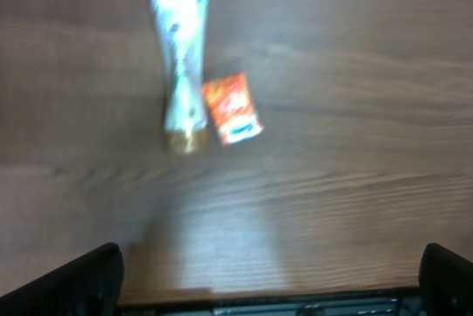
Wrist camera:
Q1. Is the 0.03 m finger gap too small to fit the small orange packet?
A: Yes
B: No
A1. A

Q2. Starting at the white Pantene tube in the picture, would you move down or up to reach the small orange packet?
A: up
B: down
A2. B

